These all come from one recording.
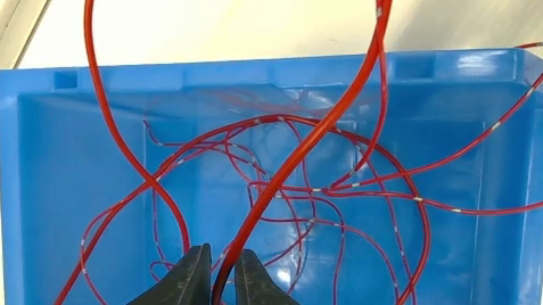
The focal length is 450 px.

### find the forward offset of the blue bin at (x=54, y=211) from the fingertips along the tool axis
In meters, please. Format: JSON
{"answer_m": 0.054}

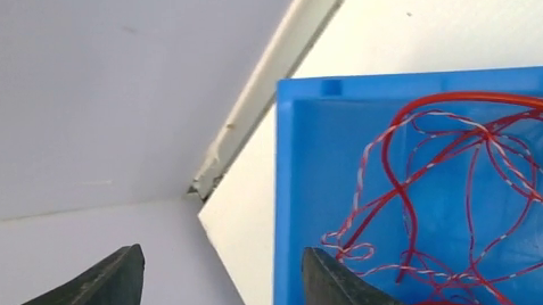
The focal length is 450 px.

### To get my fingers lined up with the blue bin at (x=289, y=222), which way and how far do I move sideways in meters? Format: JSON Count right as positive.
{"right_m": 0.033}

